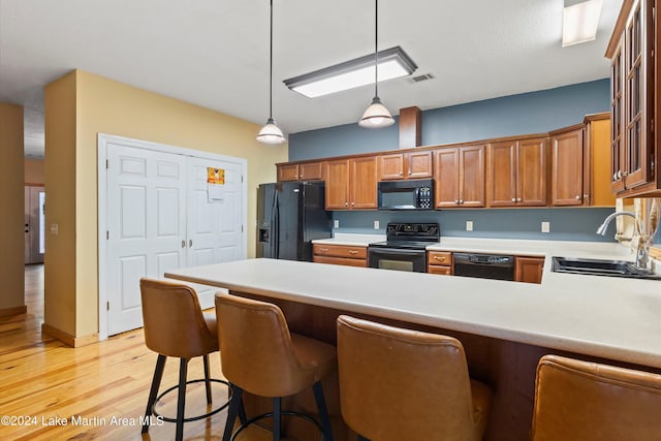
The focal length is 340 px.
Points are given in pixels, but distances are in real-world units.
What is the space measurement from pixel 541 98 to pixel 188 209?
418 centimetres

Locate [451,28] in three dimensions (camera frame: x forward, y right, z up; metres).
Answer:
(2.53, 0.89, 1.42)

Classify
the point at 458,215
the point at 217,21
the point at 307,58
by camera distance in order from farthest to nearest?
1. the point at 458,215
2. the point at 307,58
3. the point at 217,21

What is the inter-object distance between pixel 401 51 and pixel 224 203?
2.97m

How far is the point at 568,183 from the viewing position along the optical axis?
3.25m

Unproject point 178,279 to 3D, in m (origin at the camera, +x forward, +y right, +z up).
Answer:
(1.93, -0.86, -0.33)

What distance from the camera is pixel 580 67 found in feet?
10.3

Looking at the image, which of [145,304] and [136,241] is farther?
[136,241]

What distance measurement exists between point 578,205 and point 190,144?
4.20 meters

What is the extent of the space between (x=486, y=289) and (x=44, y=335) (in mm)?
4239

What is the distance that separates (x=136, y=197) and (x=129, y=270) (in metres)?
0.76

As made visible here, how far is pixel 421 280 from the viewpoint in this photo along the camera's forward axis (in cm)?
169

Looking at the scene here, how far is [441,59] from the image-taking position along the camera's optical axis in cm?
301

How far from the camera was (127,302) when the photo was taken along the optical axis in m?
3.58

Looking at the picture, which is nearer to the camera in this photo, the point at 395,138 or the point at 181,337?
the point at 181,337

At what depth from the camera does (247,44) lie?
275 cm

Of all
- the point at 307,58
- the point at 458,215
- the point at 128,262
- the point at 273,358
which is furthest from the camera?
the point at 458,215

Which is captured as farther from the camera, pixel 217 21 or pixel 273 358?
pixel 217 21

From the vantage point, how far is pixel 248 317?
129 cm

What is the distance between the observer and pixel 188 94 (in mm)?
3844

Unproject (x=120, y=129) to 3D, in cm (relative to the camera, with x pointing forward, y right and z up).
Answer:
(351, -215, 93)

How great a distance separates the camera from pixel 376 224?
15.9 ft

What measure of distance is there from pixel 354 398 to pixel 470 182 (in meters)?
3.31
